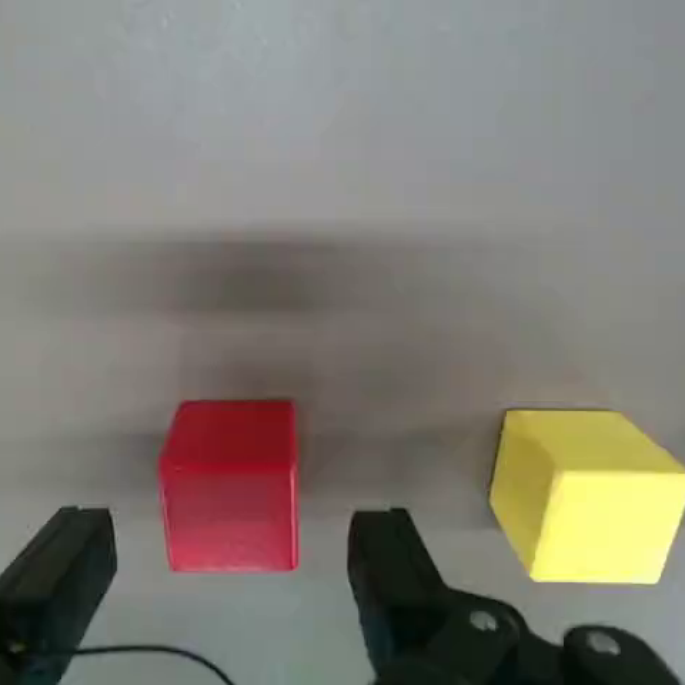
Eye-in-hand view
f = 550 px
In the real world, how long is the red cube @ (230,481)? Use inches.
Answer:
close to 2.6 inches
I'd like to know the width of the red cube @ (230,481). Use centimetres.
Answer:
4.6 centimetres
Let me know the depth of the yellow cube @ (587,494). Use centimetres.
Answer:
The depth is 19.1 centimetres.
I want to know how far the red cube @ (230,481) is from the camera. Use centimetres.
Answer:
Approximately 18.5 centimetres.
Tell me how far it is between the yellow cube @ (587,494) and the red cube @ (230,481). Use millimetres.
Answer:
Around 124 millimetres, point to point.
